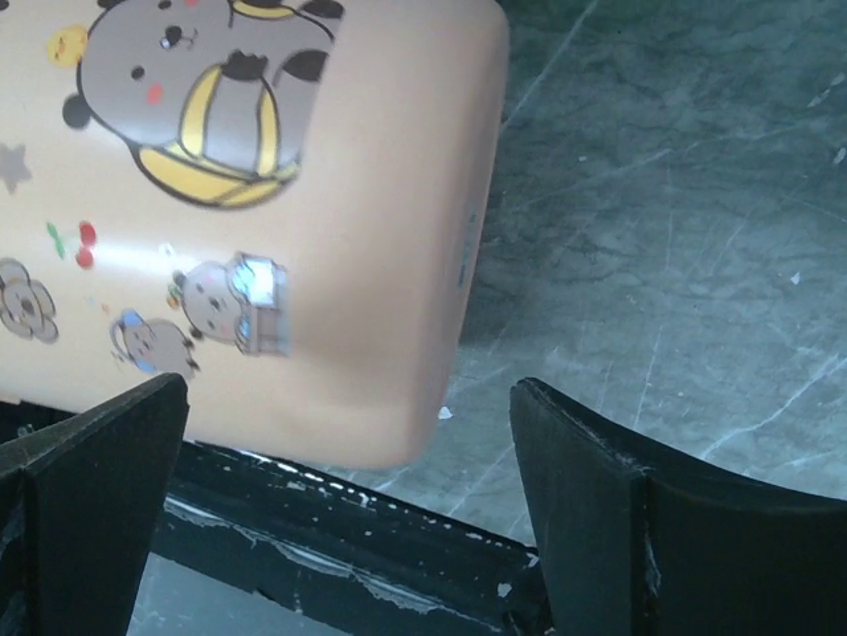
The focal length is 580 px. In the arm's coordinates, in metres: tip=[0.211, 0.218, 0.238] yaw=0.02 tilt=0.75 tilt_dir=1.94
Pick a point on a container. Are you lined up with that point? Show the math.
Container: pixel (135, 188)
Spot straight below the gripper: (380, 361)
Offset right in the picture: about -0.071 m
Offset up in the picture: about 0.051 m
Picture right, in the arm's axes = (cos(yaw), sin(yaw)) = (cos(0.02), sin(0.02)) = (1.000, 0.020)
Picture up, in the arm's axes = (-sin(yaw), cos(yaw)) = (-0.020, 1.000)
Move = offset right * picture right + offset up * picture up = -0.071 * (1.000, 0.020) + 0.051 * (-0.020, 1.000) = (-0.072, 0.050) m
Target = tip + move = (0.211, 0.218) + (-0.072, 0.050) = (0.139, 0.268) m
Distance to move = sqrt((-0.072)^2 + 0.050^2) = 0.088 m
Lined up (within 0.02 m)? 0.088 >= 0.02, so no
